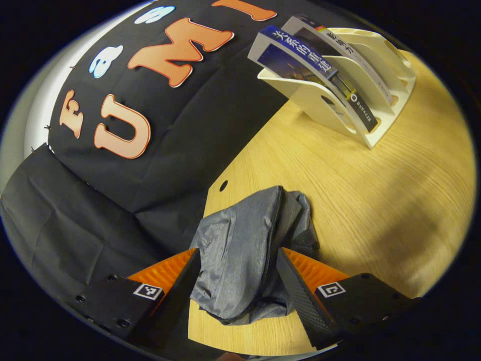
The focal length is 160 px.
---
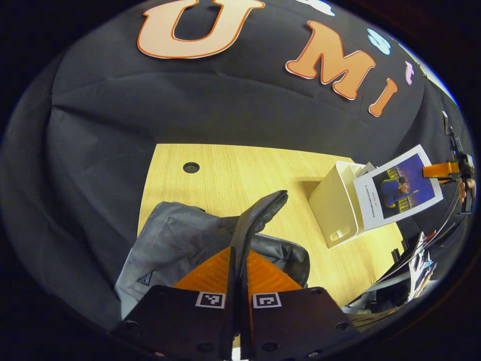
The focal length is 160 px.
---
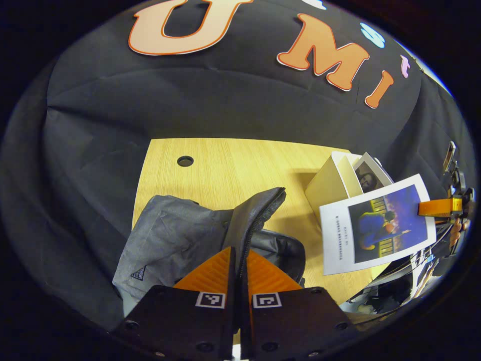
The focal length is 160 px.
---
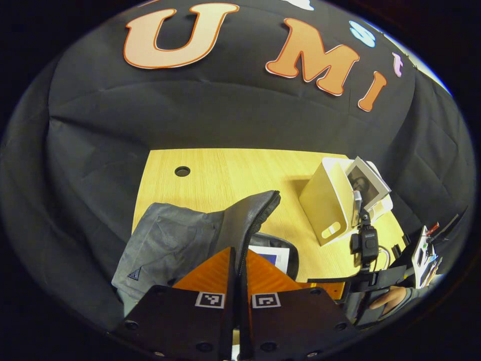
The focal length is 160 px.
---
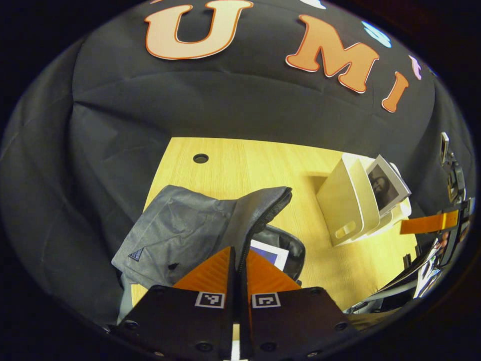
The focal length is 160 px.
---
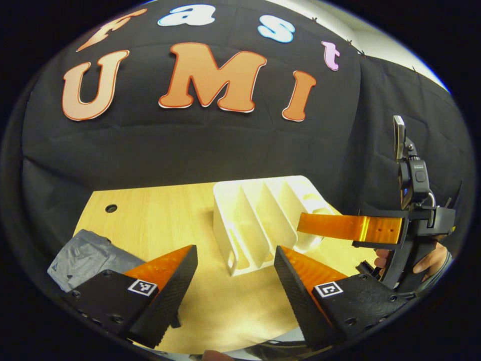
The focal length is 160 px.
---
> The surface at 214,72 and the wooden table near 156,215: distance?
64.7 cm
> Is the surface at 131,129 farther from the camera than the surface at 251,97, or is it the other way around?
the surface at 251,97
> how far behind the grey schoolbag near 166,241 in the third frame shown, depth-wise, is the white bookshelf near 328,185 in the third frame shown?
14.1 cm
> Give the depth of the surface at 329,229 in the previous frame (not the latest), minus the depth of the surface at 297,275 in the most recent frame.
35.5 cm
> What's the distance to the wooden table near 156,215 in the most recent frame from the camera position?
53.3 cm
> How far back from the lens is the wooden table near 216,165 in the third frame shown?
55.7 cm
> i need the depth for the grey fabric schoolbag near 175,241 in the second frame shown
31.7 cm
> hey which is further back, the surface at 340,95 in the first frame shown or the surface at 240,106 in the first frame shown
the surface at 240,106 in the first frame shown
